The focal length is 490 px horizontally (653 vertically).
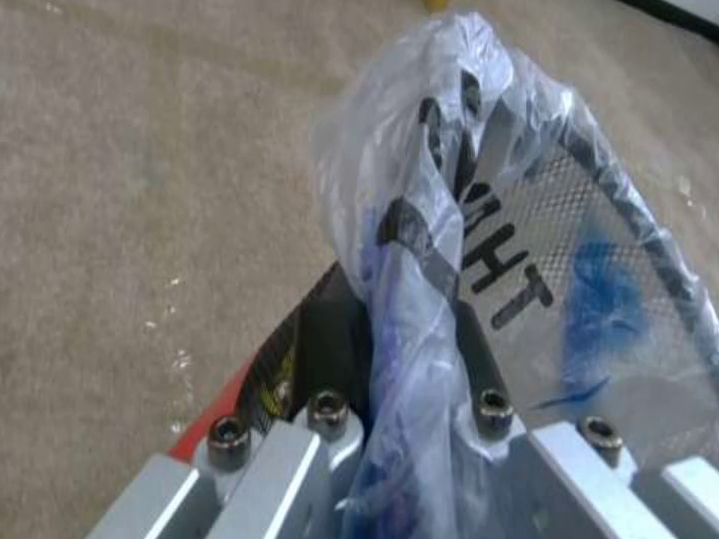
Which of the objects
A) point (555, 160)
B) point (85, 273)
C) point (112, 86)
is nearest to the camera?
point (555, 160)

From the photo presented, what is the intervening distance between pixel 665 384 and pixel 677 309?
22mm

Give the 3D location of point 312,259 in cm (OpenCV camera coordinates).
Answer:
(-5.8, -0.9, 59.7)

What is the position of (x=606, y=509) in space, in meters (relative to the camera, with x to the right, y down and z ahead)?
(0.036, 0.026, 0.072)

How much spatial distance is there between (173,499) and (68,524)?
0.365 meters

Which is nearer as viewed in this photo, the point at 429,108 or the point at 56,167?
the point at 429,108

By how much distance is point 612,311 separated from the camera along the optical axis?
0.659 feet

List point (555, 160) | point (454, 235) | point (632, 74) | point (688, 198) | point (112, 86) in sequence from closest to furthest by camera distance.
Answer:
point (454, 235), point (555, 160), point (112, 86), point (688, 198), point (632, 74)

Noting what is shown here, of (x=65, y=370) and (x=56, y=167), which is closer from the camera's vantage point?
(x=65, y=370)

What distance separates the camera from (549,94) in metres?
0.171

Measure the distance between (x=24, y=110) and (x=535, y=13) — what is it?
4.151 feet

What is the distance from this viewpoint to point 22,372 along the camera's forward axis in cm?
40.0

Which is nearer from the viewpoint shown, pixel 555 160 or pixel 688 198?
pixel 555 160

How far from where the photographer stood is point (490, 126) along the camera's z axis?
161 mm

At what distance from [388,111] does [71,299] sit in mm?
425

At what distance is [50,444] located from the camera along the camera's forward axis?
381mm

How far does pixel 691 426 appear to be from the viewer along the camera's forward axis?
0.194 metres

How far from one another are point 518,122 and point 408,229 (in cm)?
7.5

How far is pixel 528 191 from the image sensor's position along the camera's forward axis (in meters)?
0.190

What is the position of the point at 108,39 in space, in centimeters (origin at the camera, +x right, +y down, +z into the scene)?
(-34.1, -23.4, 65.2)

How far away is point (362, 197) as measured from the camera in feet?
0.425

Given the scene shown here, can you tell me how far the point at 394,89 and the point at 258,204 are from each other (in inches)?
19.20

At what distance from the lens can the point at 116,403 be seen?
41.9 cm
